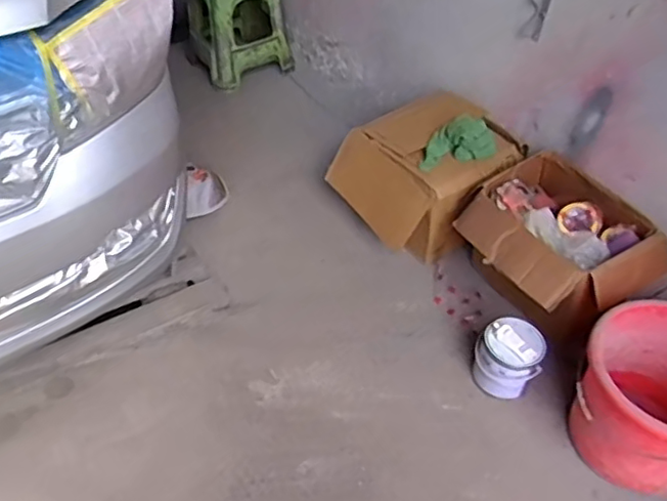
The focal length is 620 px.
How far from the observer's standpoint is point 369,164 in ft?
6.702

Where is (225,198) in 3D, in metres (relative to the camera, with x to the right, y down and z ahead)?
(-0.395, -0.189, 2.260)

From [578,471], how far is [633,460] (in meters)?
0.171

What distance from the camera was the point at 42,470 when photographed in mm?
1459

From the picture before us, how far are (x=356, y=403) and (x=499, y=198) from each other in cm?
72.7

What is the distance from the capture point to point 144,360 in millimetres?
1759

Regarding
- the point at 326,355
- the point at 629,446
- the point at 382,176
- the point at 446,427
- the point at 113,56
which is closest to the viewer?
the point at 113,56

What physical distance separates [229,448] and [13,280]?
0.664 meters

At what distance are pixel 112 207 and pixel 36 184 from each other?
0.191 m

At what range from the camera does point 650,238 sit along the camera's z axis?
1.701 m

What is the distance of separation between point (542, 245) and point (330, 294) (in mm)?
666

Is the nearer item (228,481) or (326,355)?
(228,481)

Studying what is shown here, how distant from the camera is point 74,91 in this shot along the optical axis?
1160 mm

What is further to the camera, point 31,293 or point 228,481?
point 228,481

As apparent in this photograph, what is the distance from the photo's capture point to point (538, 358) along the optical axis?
5.421 feet

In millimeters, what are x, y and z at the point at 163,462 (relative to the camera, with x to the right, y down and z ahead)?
(-416, 516, 1491)

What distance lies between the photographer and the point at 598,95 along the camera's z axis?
1.865 m

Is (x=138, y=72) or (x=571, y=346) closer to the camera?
(x=138, y=72)

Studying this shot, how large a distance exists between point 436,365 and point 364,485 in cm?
46.3

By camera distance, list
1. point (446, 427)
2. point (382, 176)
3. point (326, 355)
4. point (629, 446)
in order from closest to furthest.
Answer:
point (629, 446)
point (446, 427)
point (326, 355)
point (382, 176)

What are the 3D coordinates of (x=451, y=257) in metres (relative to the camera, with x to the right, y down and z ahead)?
(0.379, 0.024, 2.035)

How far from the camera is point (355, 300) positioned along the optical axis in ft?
6.598

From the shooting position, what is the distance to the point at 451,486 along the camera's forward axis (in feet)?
5.041
